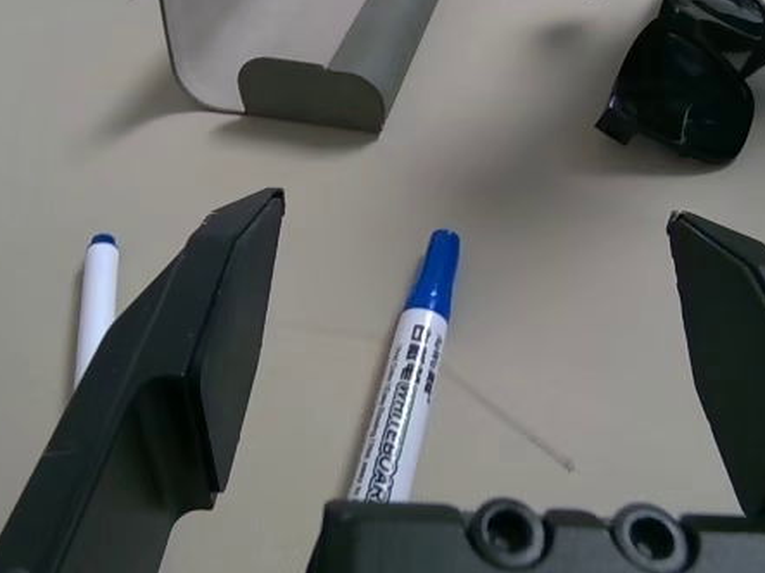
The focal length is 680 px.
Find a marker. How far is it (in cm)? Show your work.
Pixel: (403, 406)
Opposite edges: (389, 362), (436, 374)
Size in the image = sqrt((436 - 389)**2 + (374 - 362)**2) = 49 px
Actual size ~ 1.3 cm
Depth = focal length * actual size / size in the image = 680 * 1.3 / 49 = 18.0 cm
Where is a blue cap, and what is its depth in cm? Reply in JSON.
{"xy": [434, 289], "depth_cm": 20.2}
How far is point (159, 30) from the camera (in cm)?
32.3
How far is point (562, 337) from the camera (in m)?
0.204
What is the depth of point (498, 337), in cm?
20.4
